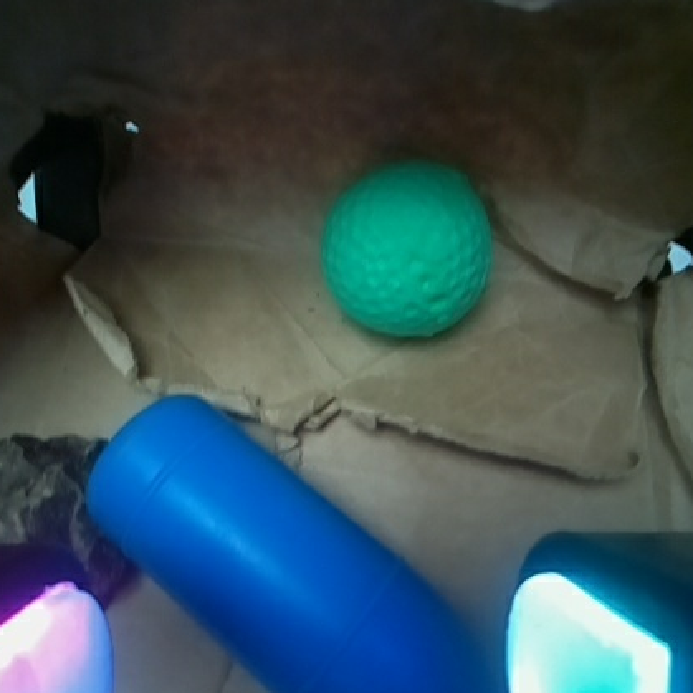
Q: 3.6 inches: is the green ball at column 406, row 248 wider than that?
A: Nope.
Q: Which one's nearer, the blue bottle at column 288, row 599 or the green ball at column 406, row 248?
A: The blue bottle, it seems.
